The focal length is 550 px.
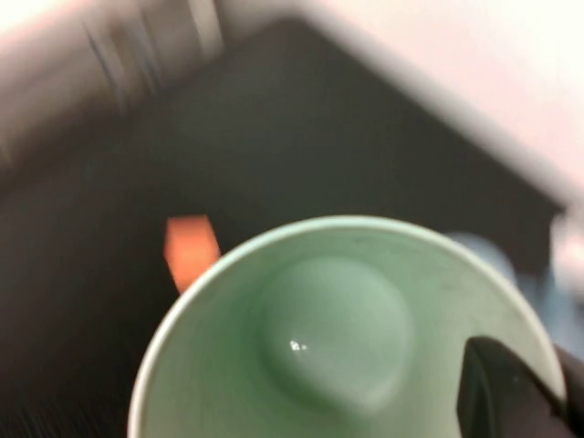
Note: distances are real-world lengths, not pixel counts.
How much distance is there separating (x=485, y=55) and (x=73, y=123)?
1.527 ft

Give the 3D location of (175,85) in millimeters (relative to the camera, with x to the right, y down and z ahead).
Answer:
(-135, -174, 682)

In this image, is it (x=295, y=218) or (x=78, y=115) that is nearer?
(x=295, y=218)

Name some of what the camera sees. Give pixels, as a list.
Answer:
- cup (338, 337)

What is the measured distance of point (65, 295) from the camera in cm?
52.2

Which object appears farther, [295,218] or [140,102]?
[140,102]

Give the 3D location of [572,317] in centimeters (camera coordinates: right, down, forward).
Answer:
(24.8, 7.9, 48.0)

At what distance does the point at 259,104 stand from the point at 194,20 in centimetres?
15.1

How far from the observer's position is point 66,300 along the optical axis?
51.9 cm

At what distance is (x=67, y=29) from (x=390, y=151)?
42.9cm

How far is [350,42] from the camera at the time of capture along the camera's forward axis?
0.721m

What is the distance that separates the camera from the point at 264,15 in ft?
2.505

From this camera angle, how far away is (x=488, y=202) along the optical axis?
558 millimetres

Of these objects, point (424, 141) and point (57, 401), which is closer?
point (57, 401)

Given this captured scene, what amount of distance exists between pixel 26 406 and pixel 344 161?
1.256ft

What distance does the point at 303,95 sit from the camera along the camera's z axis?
2.185ft

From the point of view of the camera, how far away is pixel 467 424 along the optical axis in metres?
0.109

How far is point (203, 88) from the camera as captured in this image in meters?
0.679
